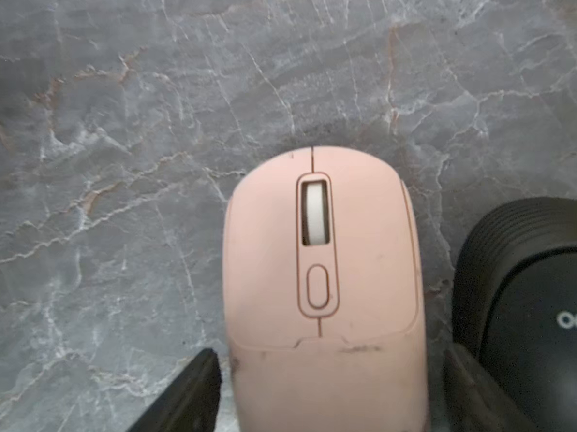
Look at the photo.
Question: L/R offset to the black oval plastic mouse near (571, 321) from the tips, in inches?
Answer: Estimate: 2.5 in right.

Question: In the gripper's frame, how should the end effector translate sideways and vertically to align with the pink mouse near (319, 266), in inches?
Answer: It's 0.1 in left and 1.2 in up in the gripper's frame.

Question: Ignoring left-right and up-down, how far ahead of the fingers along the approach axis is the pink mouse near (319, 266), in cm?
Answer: About 0.7 cm, forward only.

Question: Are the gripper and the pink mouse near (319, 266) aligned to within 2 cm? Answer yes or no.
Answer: No

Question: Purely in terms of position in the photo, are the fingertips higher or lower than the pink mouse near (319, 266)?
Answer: The fingertips are lower in the photo.

